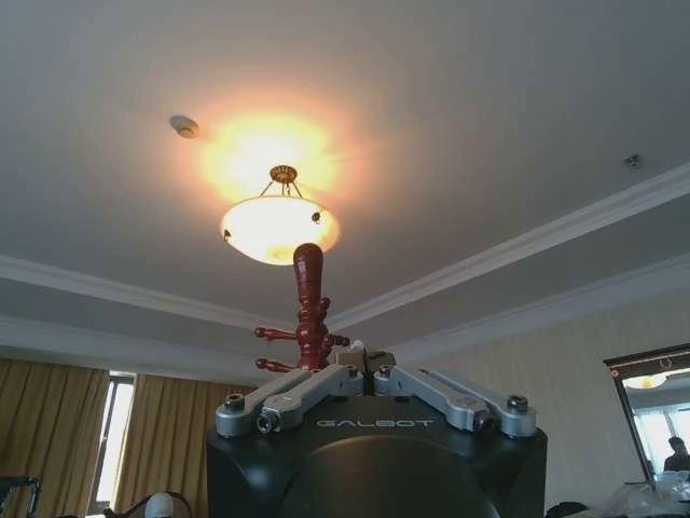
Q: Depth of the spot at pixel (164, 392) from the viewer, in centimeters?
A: 498 centimeters
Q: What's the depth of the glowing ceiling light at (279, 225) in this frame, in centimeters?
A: 192 centimeters
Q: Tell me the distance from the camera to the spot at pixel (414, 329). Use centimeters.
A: 430 centimeters
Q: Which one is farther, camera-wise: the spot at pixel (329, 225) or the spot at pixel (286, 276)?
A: the spot at pixel (286, 276)
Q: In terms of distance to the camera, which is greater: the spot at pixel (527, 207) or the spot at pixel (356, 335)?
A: the spot at pixel (356, 335)
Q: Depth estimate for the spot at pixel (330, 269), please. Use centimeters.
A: 327 centimeters
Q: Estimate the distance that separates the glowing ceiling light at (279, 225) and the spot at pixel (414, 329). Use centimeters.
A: 273 centimeters
